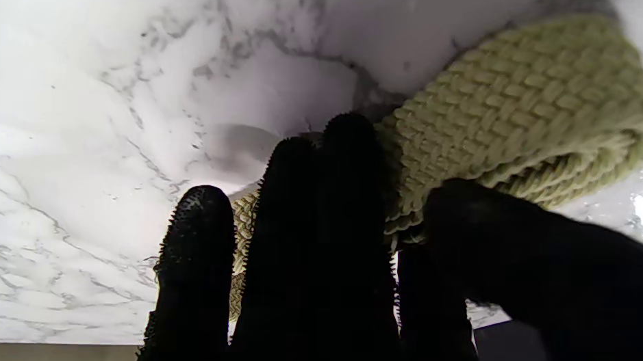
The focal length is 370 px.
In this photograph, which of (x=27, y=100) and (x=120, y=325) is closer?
(x=27, y=100)

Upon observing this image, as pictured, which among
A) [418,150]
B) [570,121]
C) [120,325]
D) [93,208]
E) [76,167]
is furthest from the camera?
[120,325]

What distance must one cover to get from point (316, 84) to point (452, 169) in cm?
4.6

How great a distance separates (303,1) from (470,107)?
0.164 ft

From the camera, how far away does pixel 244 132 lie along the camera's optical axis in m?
0.128

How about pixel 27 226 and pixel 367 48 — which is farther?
pixel 27 226

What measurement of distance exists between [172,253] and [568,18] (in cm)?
12.3

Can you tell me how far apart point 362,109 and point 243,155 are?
4.8 centimetres

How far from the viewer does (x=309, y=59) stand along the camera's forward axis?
103mm

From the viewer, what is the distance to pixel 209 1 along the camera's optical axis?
0.288 ft

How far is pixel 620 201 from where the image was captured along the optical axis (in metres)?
0.189

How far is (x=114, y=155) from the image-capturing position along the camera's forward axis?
136 millimetres

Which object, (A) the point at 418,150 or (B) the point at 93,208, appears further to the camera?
(B) the point at 93,208

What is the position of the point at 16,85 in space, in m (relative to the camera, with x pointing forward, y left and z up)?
(0.107, 0.084, 0.026)

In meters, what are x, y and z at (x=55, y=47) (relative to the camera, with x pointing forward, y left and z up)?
(0.097, 0.066, 0.033)

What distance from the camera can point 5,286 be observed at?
25.0 cm

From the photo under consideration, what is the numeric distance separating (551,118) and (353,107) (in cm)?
5.6

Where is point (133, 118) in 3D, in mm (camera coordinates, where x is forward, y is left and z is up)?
(120, 58, 19)

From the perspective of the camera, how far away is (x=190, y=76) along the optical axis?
0.350 ft

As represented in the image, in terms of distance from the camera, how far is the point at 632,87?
0.082 metres

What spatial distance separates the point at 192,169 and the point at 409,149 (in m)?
0.083

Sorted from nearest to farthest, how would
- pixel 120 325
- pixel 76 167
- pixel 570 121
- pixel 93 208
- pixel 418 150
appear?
pixel 570 121
pixel 418 150
pixel 76 167
pixel 93 208
pixel 120 325

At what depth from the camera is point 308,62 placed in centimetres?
10.4
